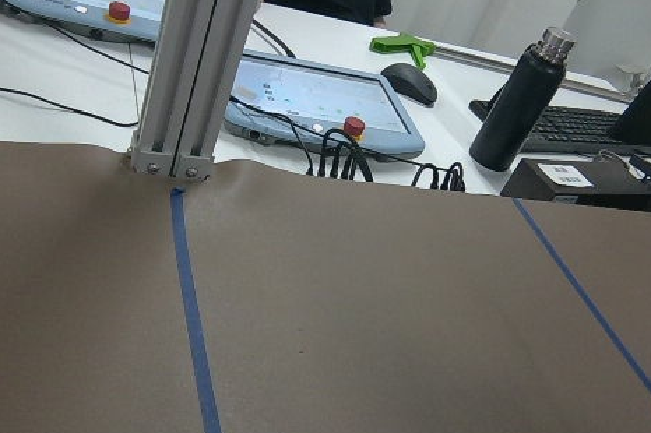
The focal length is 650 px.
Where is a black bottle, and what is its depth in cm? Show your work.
Location: (538, 71)
Endpoints: (482, 163), (565, 30)
Size in the image = sqrt((565 - 482)**2 + (163 - 30)**2) = 157 px
True size ~ 23.0 cm
Distance from the camera = focal length * true size / size in the image = 650 * 23.0 / 157 = 95.2 cm
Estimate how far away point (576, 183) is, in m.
0.938
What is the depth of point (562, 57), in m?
0.936
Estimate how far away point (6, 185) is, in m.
0.491
